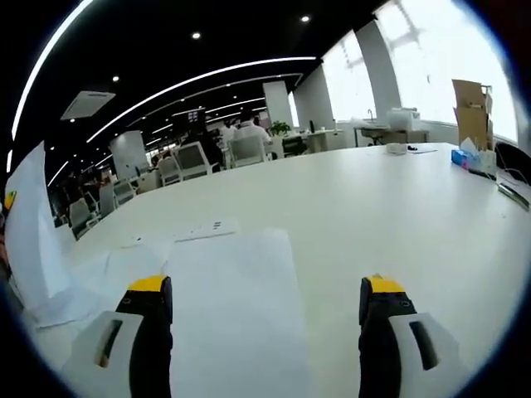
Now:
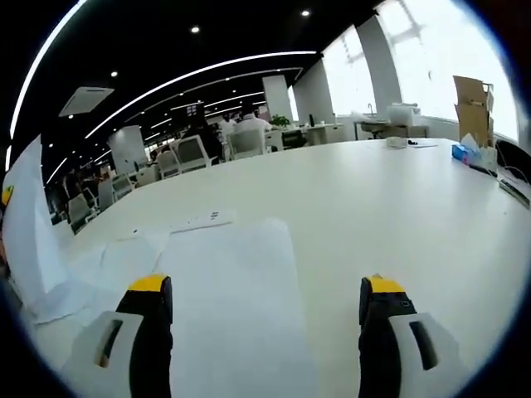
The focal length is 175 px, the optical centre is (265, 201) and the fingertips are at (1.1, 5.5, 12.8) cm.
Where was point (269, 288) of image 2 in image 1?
[269, 295]
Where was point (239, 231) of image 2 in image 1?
[241, 240]
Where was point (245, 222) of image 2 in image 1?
[246, 231]
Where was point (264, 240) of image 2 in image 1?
[265, 249]
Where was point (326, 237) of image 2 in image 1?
[326, 245]
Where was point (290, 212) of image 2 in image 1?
[291, 222]
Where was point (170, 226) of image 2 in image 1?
[173, 235]
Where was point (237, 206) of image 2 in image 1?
[239, 214]
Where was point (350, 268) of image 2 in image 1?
[349, 273]
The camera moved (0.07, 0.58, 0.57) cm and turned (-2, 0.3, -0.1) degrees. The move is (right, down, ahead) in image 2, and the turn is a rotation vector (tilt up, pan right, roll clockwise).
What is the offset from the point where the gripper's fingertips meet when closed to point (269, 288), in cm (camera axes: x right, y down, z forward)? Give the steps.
Same point in image 1: (269, 295)
Lens distortion: small
Corrected for the turn = (269, 295) rotated by (2, -0.3, 0.1) degrees = (268, 287)
Parallax in x = 268 - 269 = -1 px, too small to triangulate
Estimated depth ≈ 14.5 cm
Right of the camera ≈ 0.3 cm
Down from the camera ≈ 7.9 cm
From the fingertips = (right, down, depth) - fingertips = (0.3, 7.9, 14.5) - (1.1, 5.5, 12.8) = (-0.8, 2.4, 1.7) cm
Is that point where the fingertips would close? no
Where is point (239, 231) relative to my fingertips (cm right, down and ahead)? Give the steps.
Same point in image 1: (241, 240)
Lens distortion: small
Corrected for the turn = (241, 240) rotated by (2, -0.3, 0.1) degrees = (240, 234)
Parallax in y = 234 - 231 = 3 px, too small to triangulate
Estimated depth ≈ 24.5 cm
Right of the camera ≈ -3.8 cm
Down from the camera ≈ 4.3 cm
From the fingertips = (right, down, depth) - fingertips = (-3.8, 4.3, 24.5) - (1.1, 5.5, 12.8) = (-4.9, -1.2, 11.7) cm
Is that point where the fingertips would close? no
